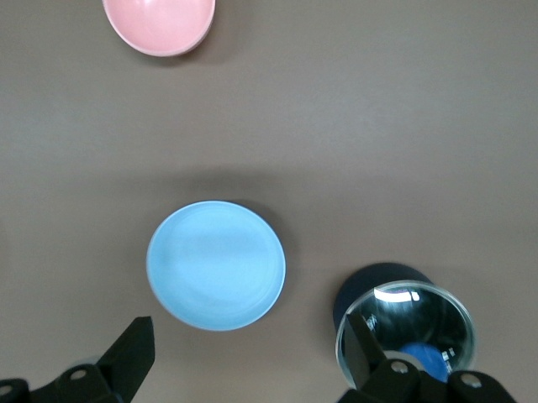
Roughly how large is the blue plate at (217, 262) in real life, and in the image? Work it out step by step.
Actual size ≈ 19.9 cm
Opposite edges: (147, 265), (284, 265)
Size in pixels = 284 - 147 = 137 px
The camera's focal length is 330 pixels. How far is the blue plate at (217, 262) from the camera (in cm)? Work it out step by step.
Depth = focal length · actual size / size in pixels = 330 · 19.9 / 137 = 47.9 cm
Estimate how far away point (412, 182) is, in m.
0.446
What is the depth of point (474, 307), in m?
0.470
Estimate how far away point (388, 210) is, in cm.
45.5
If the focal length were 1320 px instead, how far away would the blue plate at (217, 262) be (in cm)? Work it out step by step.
Depth = focal length · actual size / size in pixels = 1320 · 19.9 / 137 = 191.7 cm
